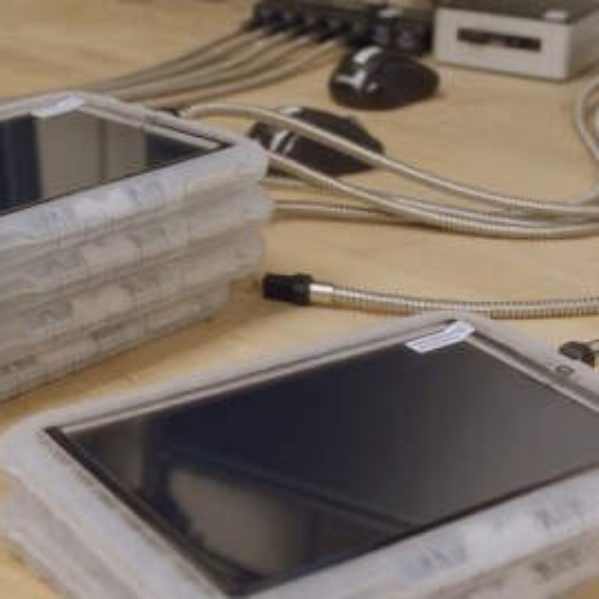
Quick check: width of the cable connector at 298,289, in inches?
0.5 inches.
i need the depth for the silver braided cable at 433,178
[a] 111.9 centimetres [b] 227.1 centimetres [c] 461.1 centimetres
[a] 111.9 centimetres
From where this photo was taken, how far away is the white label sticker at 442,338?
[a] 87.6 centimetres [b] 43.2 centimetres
[a] 87.6 centimetres
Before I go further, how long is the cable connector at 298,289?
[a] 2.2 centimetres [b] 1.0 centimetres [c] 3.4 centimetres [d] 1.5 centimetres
[c] 3.4 centimetres
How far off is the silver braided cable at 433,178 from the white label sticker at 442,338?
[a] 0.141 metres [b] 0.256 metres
[b] 0.256 metres
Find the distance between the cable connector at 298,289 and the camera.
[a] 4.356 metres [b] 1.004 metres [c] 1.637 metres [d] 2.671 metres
[b] 1.004 metres
